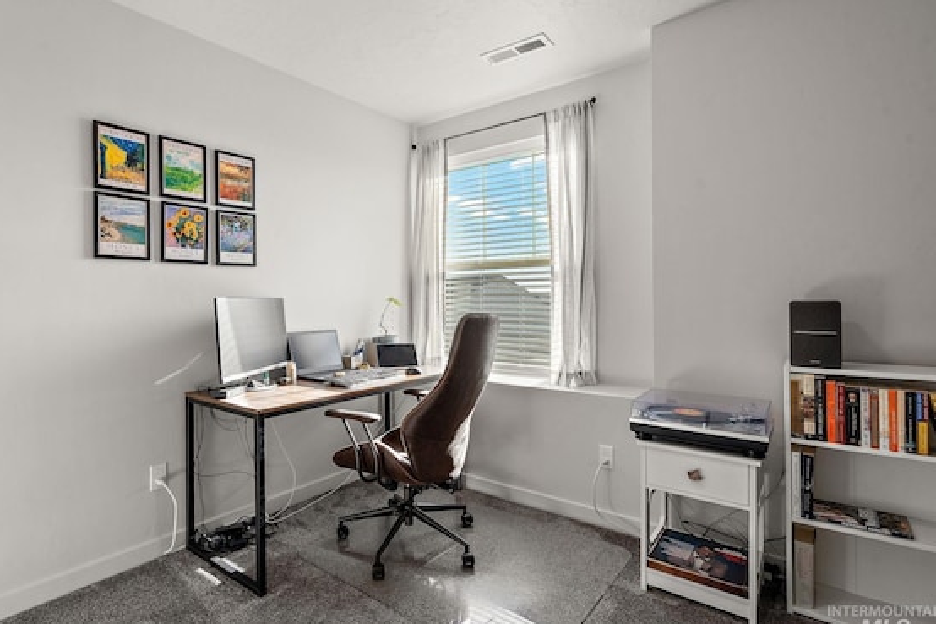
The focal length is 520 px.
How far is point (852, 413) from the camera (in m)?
1.922
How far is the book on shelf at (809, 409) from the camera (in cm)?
199.4
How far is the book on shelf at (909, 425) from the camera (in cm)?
182.1
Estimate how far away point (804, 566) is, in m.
2.037
